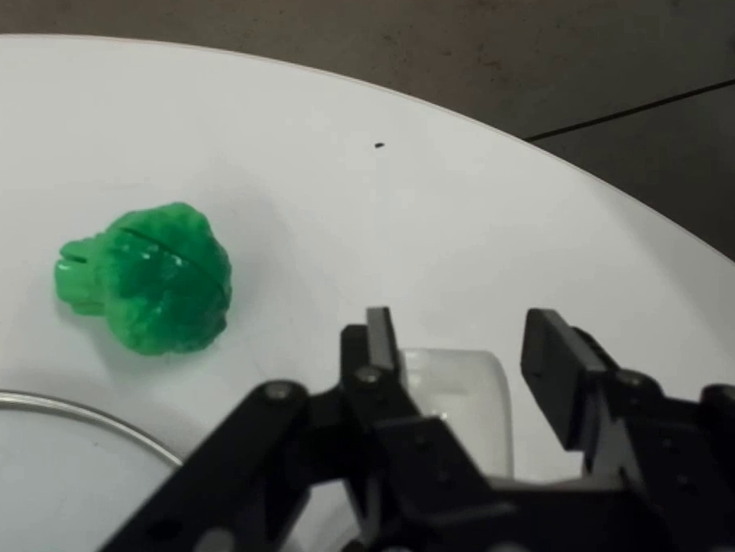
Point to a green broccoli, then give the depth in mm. (158,280), 186 mm
